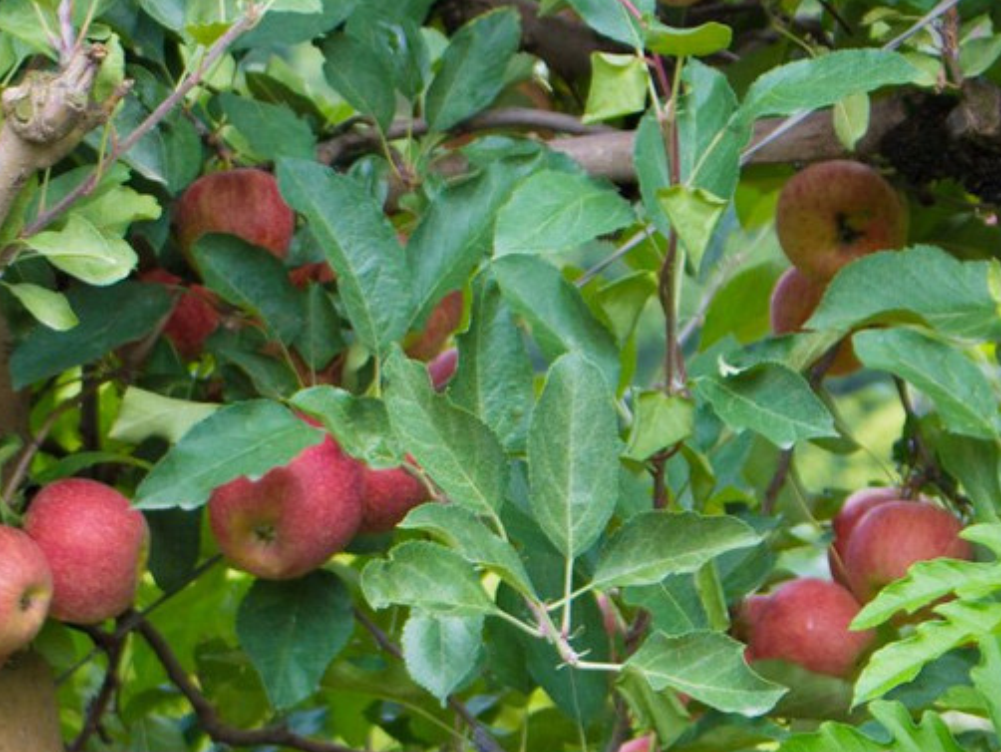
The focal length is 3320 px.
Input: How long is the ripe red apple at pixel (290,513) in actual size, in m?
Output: About 0.077 m, I think.
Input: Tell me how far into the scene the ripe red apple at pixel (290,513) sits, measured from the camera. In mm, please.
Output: It's roughly 1551 mm from the lens.
